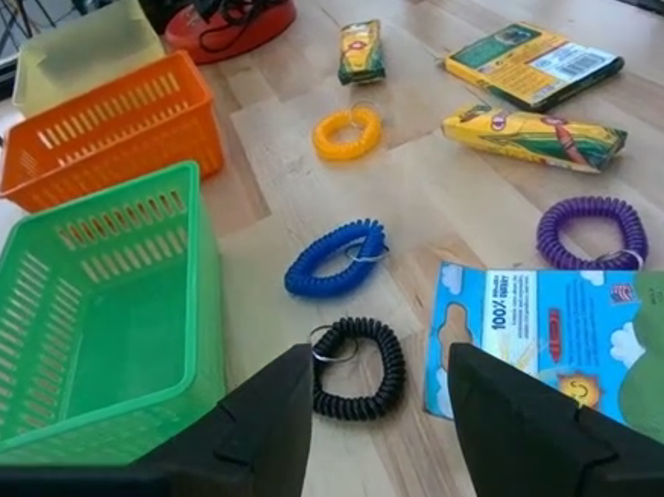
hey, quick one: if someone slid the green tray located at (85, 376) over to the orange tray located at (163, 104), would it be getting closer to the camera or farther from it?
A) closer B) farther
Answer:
B)
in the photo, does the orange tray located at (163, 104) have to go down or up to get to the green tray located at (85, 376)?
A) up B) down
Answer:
B)
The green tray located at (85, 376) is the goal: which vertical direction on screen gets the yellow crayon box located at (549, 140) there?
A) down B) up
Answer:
A)
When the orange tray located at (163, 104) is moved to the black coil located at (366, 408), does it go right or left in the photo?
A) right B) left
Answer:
A)
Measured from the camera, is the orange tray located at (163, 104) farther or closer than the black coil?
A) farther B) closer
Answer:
A)
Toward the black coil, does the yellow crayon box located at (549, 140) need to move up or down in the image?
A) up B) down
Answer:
B)
